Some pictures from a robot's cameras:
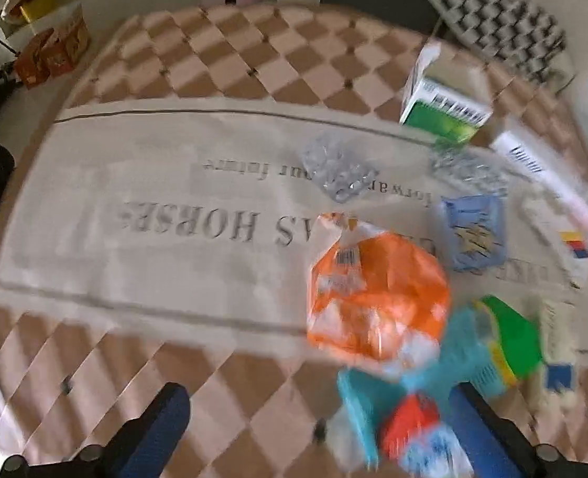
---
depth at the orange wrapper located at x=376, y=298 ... 187 mm
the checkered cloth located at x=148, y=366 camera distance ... 210 mm
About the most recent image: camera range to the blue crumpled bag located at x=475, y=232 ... 257 mm
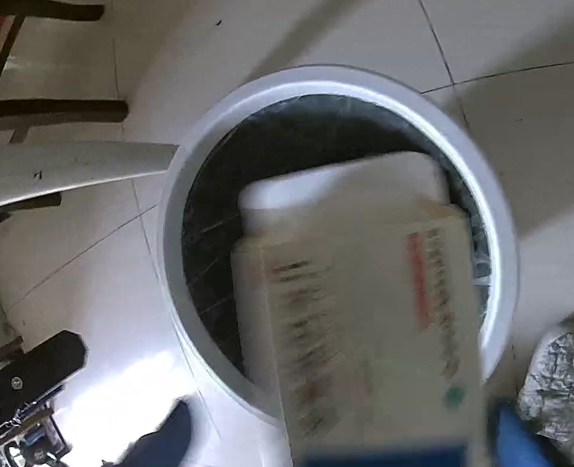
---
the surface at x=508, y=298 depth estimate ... 156 mm
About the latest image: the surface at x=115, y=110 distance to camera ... 668 mm
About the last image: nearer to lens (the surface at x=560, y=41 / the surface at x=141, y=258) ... the surface at x=560, y=41
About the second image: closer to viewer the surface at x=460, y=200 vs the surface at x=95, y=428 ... the surface at x=460, y=200
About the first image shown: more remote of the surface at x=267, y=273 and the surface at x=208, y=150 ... the surface at x=208, y=150
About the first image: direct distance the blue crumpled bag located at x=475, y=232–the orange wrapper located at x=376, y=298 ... 140 mm
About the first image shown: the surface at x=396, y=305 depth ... 184 mm
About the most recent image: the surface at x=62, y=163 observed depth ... 368 mm
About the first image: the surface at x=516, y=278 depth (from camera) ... 252 mm
